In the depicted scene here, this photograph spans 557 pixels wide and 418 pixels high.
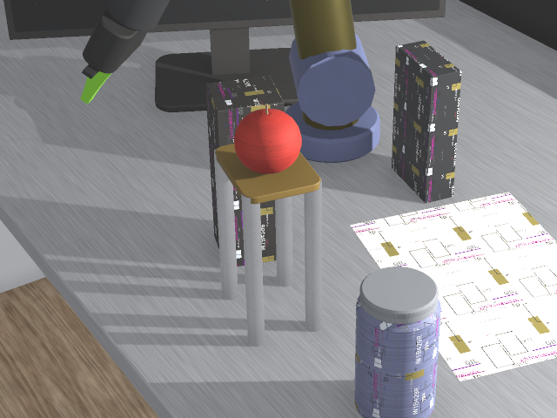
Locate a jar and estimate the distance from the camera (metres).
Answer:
[397,344], 1.084 metres

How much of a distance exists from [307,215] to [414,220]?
0.282 metres

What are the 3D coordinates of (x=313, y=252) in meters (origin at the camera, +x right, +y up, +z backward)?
(0.035, -0.044, -1.217)

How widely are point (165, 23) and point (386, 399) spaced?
2.508ft

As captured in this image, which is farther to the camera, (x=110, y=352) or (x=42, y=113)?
(x=42, y=113)

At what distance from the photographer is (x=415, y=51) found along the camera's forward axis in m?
1.437

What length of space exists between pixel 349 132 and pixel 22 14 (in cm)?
48.9

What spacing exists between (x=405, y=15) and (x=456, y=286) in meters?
0.527

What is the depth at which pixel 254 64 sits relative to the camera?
178.2cm

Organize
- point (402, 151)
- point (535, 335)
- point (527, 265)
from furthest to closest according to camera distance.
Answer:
1. point (402, 151)
2. point (527, 265)
3. point (535, 335)

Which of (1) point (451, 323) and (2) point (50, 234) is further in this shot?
(2) point (50, 234)

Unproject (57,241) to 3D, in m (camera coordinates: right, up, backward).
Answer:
(-0.259, -0.038, -1.423)

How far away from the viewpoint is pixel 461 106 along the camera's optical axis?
168.0cm

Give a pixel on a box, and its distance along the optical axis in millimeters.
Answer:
(426, 120), 1421 millimeters

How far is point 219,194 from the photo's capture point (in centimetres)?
124.9

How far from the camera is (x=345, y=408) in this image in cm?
117.2

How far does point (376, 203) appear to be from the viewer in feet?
4.849

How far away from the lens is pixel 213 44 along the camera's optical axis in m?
1.730

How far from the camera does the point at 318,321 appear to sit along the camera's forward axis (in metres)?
1.266
